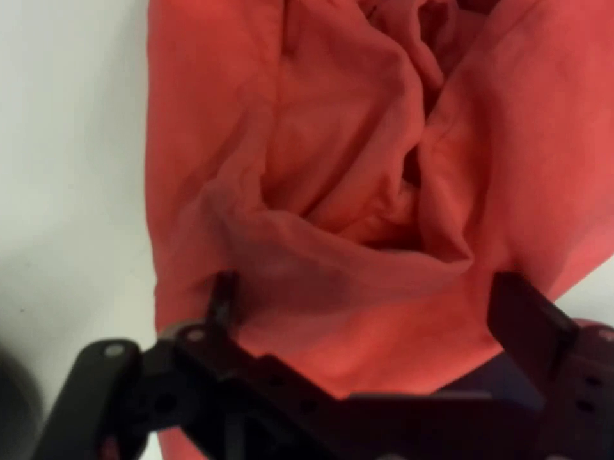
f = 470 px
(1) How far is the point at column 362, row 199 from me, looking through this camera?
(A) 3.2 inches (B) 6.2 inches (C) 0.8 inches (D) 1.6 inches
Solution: (B)
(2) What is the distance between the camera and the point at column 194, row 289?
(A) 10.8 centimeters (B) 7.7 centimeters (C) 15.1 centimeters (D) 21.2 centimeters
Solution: (C)
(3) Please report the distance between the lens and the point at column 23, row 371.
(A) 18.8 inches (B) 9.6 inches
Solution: (B)
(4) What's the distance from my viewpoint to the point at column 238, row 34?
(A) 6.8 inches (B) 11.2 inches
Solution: (A)
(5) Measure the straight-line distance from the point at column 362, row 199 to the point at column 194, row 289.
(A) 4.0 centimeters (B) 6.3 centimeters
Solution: (B)
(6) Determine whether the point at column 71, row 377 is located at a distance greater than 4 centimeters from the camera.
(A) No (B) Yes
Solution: (B)
